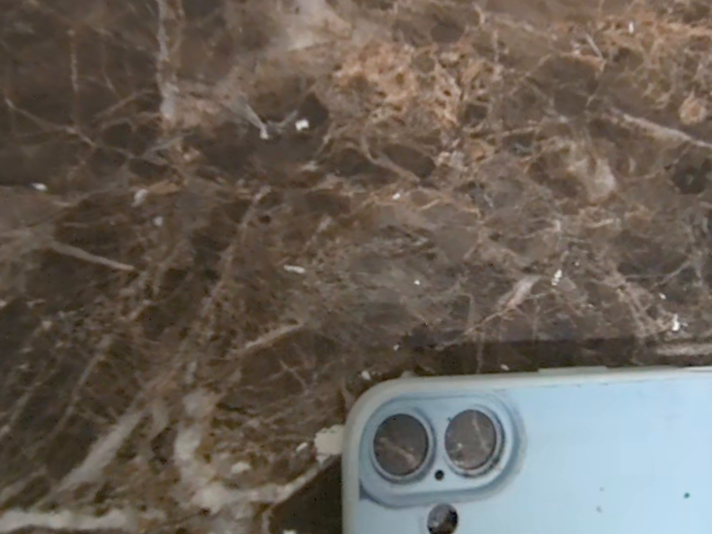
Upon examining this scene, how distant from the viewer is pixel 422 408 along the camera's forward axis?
0.471 ft

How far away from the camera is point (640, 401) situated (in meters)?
0.153

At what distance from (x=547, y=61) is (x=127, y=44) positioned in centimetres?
10.4

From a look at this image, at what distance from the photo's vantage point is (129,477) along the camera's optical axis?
13.2 centimetres

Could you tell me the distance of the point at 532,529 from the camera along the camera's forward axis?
14.6 centimetres

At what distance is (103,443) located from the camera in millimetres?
132

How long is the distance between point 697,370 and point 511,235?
0.060 m

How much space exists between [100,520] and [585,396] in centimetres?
11.5

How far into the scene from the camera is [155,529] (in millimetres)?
132

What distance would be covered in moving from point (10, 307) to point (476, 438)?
10.8cm

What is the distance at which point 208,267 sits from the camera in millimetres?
139

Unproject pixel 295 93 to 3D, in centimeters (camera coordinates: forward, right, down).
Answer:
(14.6, -1.4, -3.9)

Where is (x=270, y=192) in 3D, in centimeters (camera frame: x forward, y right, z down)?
(14.3, -2.0, -1.6)

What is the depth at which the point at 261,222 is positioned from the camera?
0.142 meters

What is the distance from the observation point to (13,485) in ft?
0.420

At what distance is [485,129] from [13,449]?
0.127 meters

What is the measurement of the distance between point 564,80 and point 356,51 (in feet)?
0.185

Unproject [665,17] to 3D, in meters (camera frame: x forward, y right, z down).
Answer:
(0.167, 0.088, -0.066)
